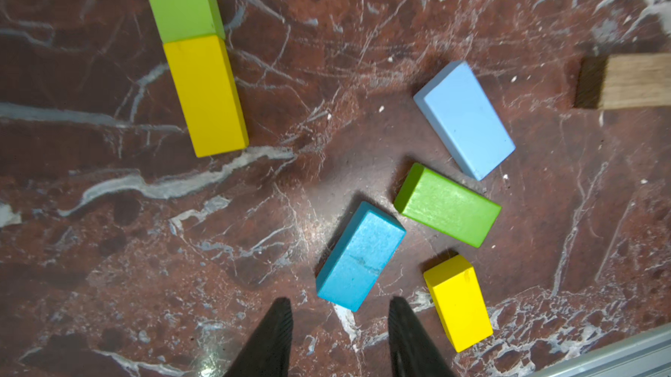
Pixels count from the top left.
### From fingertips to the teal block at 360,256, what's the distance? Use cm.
5.6 cm

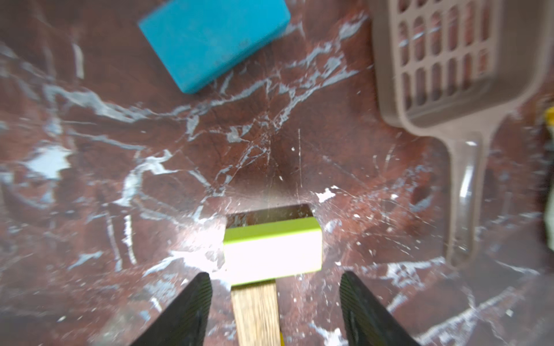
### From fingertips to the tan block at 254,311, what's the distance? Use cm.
5.2 cm

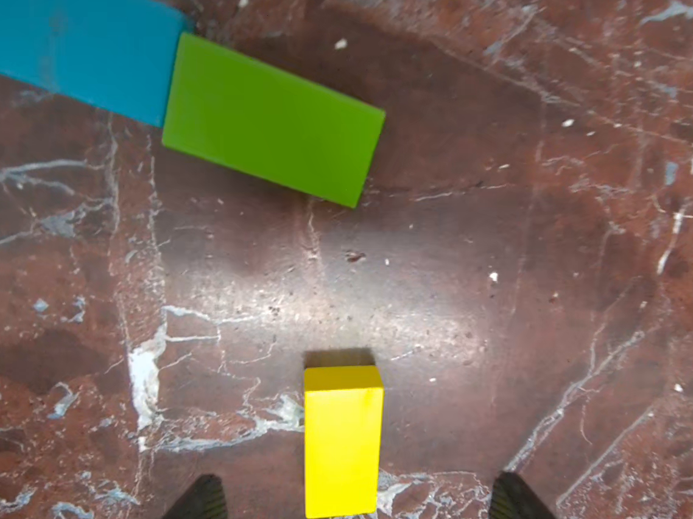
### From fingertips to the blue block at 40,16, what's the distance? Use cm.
13.8 cm

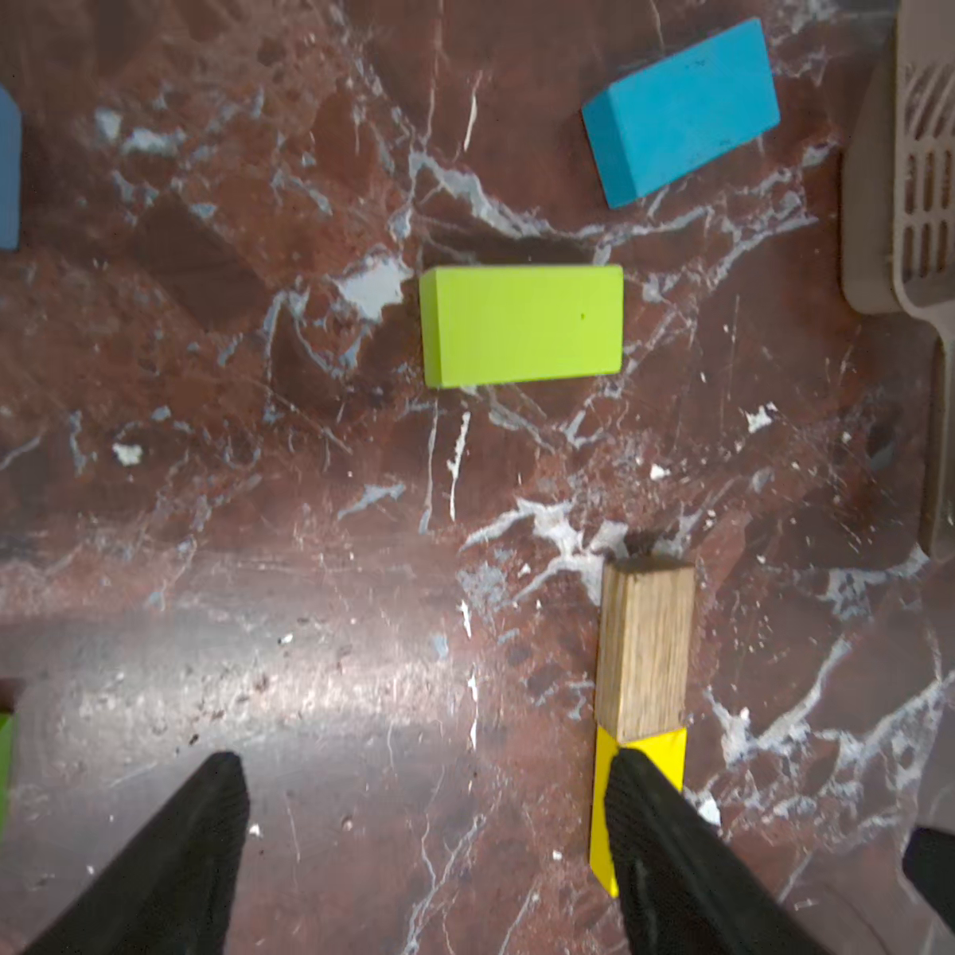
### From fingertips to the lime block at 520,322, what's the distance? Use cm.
11.2 cm

